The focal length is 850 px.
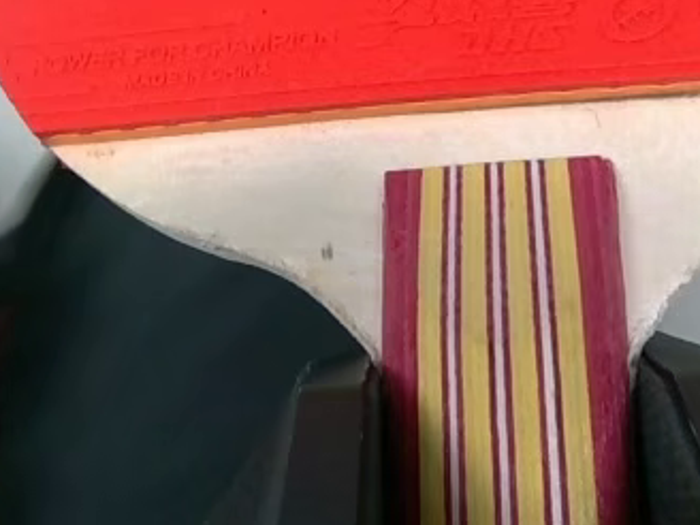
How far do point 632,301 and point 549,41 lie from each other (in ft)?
0.12

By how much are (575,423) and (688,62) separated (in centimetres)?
4.8

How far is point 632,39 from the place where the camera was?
100 millimetres

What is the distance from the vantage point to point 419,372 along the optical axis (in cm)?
8.3

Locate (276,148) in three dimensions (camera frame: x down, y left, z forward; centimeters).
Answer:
(-1.4, 0.9, 10.6)

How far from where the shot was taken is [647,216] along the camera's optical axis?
9.3 centimetres

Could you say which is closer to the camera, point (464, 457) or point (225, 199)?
point (464, 457)

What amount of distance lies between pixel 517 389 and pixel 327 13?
5.7 cm

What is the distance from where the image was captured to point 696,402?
0.233 ft

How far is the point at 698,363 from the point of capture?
0.08 m

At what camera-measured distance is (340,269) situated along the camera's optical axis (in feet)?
0.31

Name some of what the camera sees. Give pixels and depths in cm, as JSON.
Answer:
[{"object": "striped wooden handle", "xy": [502, 408], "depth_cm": 7.9}]

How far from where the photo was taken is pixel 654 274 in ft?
0.29

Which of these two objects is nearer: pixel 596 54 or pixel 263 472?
pixel 263 472

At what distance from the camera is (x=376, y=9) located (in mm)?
109

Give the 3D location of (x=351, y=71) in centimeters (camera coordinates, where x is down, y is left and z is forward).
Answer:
(-2.4, 0.0, 10.7)
